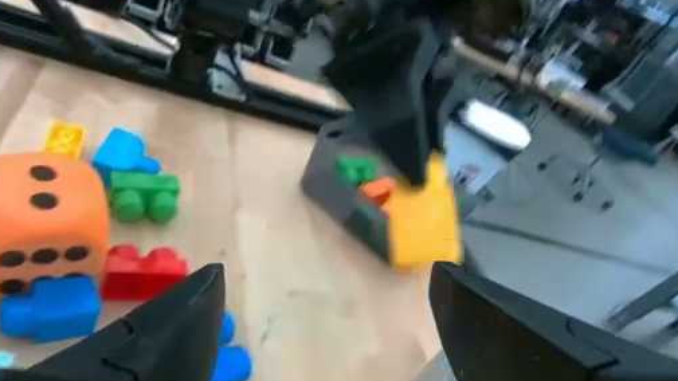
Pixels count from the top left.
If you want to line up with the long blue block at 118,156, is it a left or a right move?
Pretty sure it's left.
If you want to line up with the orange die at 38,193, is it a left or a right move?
Pretty sure it's left.
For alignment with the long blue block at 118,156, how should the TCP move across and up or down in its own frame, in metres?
Shift 0.169 metres to the left and 0.047 metres down.
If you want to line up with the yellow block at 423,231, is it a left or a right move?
Pretty sure it's right.
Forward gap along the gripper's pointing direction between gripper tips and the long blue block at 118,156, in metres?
Approximately 0.307 metres.
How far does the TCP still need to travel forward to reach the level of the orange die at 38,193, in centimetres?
About 17.1 centimetres, forward only.
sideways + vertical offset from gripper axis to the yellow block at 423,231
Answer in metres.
In the end effector's frame, pointing the fingers straight at the yellow block at 423,231 calls for a shift of 0.066 metres to the right and 0.042 metres down.
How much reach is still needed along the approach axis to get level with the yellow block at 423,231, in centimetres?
About 12.3 centimetres, forward only.
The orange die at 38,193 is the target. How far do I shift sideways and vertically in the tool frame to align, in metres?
The in-plane displacement from the gripper axis to the orange die at 38,193 amounts to 0.172 metres to the left and 0.037 metres down.
